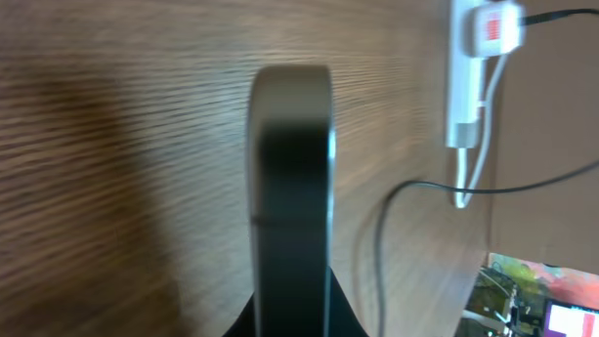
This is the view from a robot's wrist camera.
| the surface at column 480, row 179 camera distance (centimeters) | 56.1 |
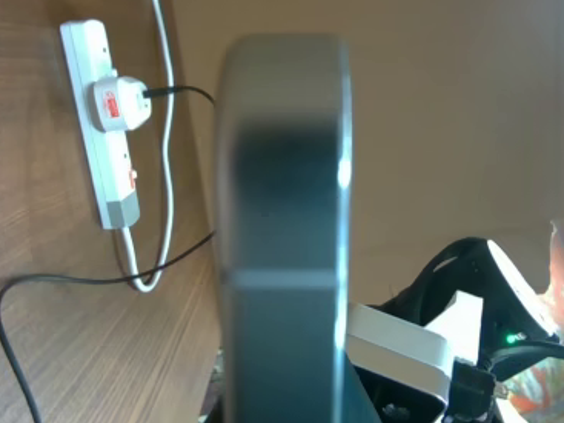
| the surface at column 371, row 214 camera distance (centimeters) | 91.0 |
